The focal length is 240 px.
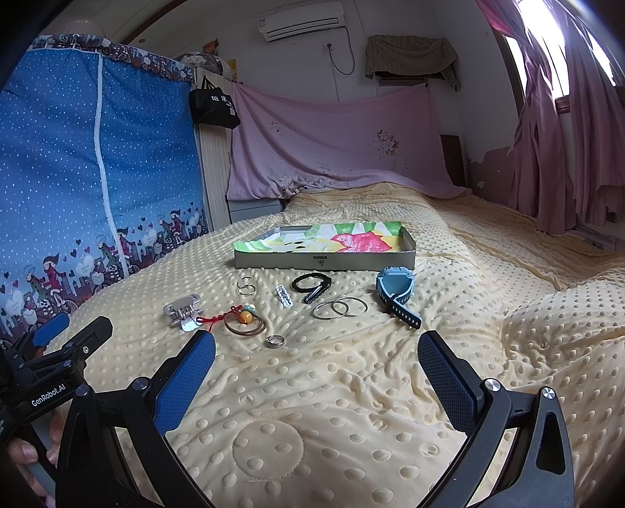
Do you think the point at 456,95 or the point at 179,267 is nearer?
the point at 179,267

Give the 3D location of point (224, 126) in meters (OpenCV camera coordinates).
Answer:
(-0.626, -0.963, 1.405)

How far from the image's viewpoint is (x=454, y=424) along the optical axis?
0.198ft

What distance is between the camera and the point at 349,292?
33.2 cm

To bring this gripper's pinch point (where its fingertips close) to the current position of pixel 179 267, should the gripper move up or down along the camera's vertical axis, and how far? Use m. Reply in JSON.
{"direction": "up", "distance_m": 0.028}

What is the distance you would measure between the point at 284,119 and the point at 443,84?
140.1 cm

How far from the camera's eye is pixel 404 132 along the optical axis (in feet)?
5.24

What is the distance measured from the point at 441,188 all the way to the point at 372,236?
121.0 centimetres

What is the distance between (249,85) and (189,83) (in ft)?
2.62

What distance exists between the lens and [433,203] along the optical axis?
1.30 m

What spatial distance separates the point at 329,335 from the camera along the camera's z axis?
0.24 m

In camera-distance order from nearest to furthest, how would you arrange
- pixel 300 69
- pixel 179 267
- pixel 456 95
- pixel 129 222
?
pixel 179 267 < pixel 129 222 < pixel 456 95 < pixel 300 69

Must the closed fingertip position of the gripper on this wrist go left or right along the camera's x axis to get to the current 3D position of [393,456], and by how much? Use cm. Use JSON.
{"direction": "right", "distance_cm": 4.7}

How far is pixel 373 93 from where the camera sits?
1577mm

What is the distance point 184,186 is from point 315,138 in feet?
3.56

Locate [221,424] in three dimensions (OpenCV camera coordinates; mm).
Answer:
(-68, 118, 138)

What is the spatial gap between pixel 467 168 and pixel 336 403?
80.77 inches

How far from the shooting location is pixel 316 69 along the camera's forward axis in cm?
158.1

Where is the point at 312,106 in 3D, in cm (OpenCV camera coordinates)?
(-1.0, -130.0, 168.3)

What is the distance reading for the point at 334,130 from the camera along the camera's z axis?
5.562ft

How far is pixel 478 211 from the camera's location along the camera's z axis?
40.35 inches

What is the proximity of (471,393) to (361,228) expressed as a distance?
0.57 metres

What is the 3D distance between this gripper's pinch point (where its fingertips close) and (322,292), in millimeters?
216

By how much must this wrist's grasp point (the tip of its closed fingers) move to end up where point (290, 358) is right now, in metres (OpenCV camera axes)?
(-0.023, 0.054, 0.087)

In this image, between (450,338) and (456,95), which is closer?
(450,338)

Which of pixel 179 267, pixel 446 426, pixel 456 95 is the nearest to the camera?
pixel 446 426

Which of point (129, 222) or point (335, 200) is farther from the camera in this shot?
point (335, 200)
